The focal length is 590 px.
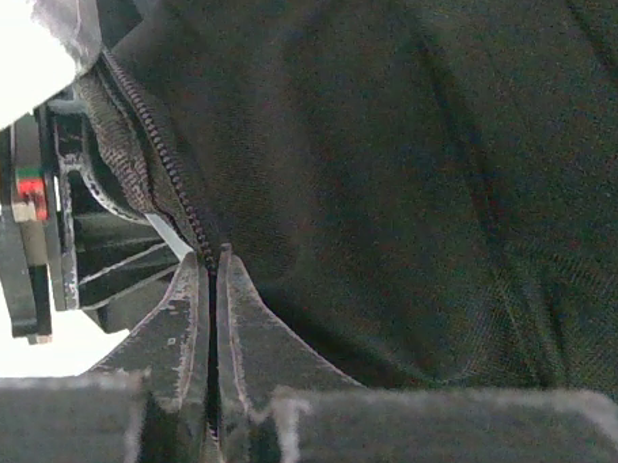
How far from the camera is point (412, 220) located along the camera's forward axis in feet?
0.658

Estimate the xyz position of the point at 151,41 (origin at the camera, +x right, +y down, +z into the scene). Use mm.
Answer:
(-70, -84, 249)

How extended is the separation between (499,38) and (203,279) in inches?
4.99

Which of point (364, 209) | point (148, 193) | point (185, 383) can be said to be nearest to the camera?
point (185, 383)

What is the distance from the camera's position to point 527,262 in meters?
0.180

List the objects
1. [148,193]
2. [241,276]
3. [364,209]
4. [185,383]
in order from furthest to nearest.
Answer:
1. [364,209]
2. [148,193]
3. [241,276]
4. [185,383]

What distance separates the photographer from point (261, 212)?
0.221 meters

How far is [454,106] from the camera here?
0.197m

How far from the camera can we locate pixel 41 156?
0.561ft

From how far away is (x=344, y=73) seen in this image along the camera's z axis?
0.721ft

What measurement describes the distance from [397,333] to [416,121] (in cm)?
7.1

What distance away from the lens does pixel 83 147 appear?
7.14 inches

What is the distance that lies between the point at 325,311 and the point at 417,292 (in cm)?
3.2

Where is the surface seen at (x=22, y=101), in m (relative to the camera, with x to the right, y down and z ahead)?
(-0.076, -0.035, 0.145)

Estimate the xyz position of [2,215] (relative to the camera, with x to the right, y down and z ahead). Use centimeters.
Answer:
(-9.4, -0.5, 16.8)

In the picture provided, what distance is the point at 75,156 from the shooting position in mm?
181

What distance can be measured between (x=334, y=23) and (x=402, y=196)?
7.5 cm

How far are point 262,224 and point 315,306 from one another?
36 millimetres

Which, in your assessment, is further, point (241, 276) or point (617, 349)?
point (617, 349)

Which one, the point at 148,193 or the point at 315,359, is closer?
the point at 315,359

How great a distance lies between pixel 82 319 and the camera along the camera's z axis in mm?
347

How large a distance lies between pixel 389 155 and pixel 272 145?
4.6cm
